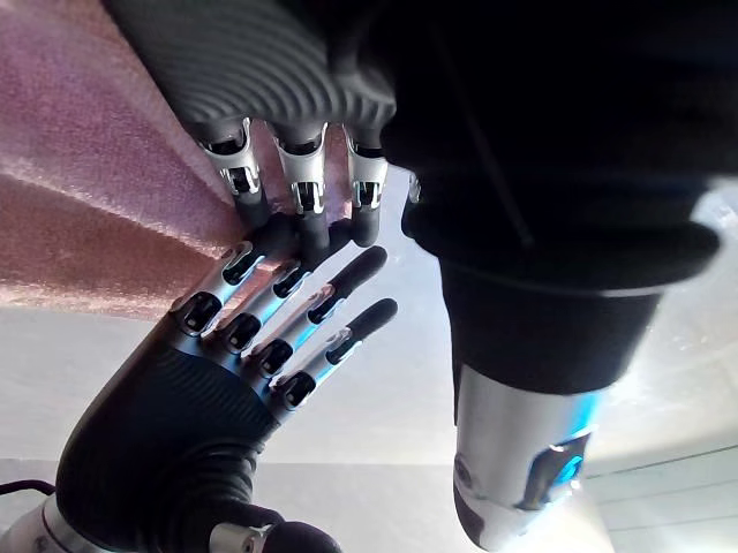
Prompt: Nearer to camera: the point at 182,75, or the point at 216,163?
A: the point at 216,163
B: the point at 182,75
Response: B

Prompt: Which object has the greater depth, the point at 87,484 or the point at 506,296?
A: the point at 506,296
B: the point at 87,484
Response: B

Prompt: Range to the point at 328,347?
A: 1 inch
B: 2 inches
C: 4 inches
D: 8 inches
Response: D

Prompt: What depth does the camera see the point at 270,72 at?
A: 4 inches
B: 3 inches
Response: B

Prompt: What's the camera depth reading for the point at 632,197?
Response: 2 inches.

